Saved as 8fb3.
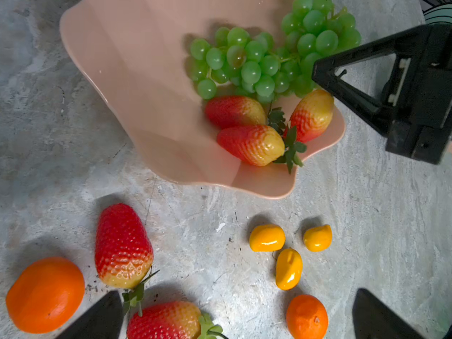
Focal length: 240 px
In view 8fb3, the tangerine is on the left.
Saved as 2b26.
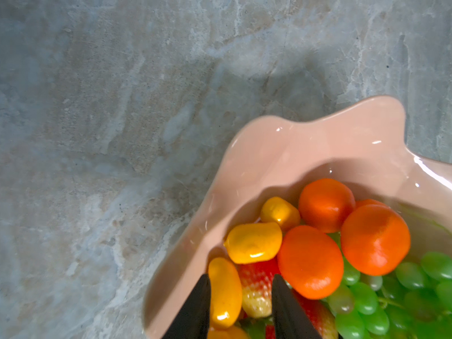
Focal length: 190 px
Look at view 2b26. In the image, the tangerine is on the right.
